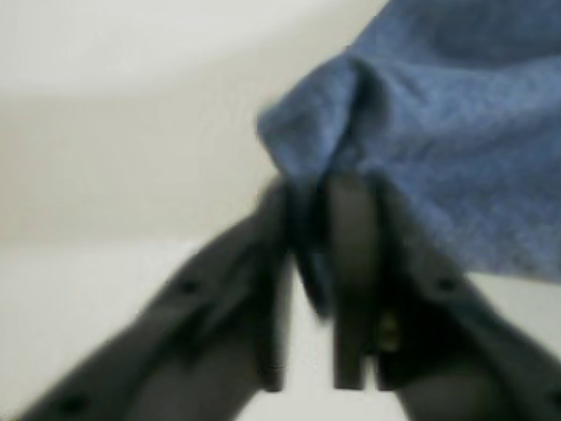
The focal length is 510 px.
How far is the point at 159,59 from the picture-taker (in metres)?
0.229

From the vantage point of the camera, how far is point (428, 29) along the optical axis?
198 millimetres

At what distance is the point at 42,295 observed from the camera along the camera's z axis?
0.231m

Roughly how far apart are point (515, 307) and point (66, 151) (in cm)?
20.3

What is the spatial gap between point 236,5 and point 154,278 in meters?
0.123

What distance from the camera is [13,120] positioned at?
237mm

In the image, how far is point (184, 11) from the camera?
0.228 meters

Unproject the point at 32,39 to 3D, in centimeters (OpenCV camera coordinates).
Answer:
(-10.9, -7.5, 23.7)

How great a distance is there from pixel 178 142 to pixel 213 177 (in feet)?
0.071

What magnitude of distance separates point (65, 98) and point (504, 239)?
0.637 feet

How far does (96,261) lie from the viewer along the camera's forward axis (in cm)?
22.8

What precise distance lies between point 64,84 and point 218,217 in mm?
91

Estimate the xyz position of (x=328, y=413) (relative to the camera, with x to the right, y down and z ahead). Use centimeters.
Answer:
(2.0, 8.6, 20.8)

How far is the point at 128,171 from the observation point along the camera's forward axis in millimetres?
228

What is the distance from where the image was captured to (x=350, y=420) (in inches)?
8.12

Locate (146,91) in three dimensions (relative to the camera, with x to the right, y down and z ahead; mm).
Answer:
(-58, -51, 229)

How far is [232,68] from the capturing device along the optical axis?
224 millimetres

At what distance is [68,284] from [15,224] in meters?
0.036
